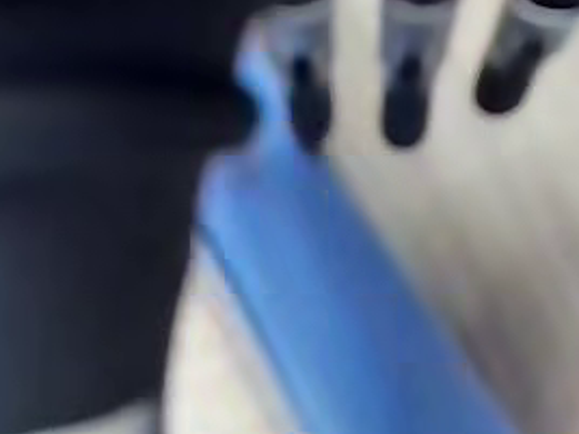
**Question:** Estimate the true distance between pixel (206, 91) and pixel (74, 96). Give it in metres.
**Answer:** Approx. 0.014 metres.

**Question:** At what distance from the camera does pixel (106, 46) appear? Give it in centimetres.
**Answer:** Approx. 6.5 centimetres.

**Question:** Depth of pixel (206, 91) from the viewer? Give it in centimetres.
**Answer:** Approx. 7.1 centimetres.

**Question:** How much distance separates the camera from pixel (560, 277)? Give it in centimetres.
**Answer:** Approx. 26.5 centimetres.

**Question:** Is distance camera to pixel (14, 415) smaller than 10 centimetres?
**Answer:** Yes.

